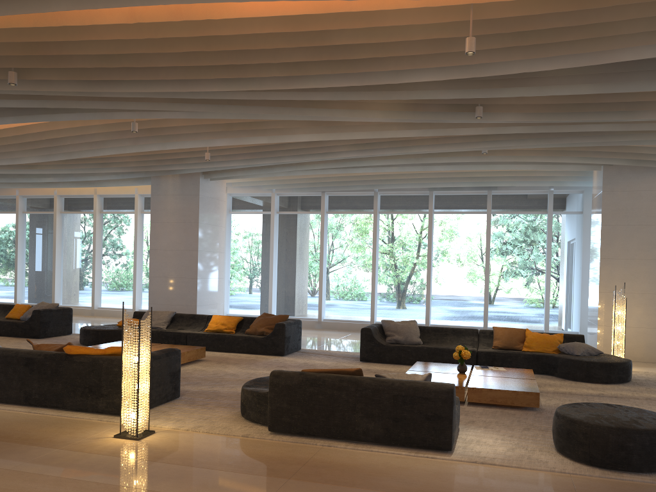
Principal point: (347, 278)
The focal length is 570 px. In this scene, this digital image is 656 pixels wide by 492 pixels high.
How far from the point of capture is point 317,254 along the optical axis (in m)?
14.8

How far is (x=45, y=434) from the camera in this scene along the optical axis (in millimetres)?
5040

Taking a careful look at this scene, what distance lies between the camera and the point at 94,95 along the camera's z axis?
6723mm

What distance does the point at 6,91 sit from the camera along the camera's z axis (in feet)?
22.0

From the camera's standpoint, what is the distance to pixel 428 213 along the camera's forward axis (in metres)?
13.8

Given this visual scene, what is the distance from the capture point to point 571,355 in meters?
8.56

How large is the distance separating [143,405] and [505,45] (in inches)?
184

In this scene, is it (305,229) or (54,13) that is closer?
(54,13)

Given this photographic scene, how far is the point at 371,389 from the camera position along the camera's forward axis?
491 cm

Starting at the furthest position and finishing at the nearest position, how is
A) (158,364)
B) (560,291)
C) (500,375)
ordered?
(560,291) → (500,375) → (158,364)

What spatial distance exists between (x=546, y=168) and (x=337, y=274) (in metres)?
6.01

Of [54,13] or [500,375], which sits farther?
[500,375]

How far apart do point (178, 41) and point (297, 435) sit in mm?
4181

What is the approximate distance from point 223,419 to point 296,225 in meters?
9.76

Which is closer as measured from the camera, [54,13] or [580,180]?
[54,13]

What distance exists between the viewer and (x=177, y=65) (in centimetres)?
609

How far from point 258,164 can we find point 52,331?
5.32m

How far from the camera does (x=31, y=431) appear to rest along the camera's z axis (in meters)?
5.11

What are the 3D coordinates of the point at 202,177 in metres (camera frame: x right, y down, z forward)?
(-3.28, -2.29, 12.82)

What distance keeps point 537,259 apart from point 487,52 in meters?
8.63

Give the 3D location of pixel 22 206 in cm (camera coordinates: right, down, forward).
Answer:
(-983, -218, 1719)

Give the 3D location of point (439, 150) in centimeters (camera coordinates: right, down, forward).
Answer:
(150, -210, 931)

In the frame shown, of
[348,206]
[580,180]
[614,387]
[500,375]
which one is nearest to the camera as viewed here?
[500,375]
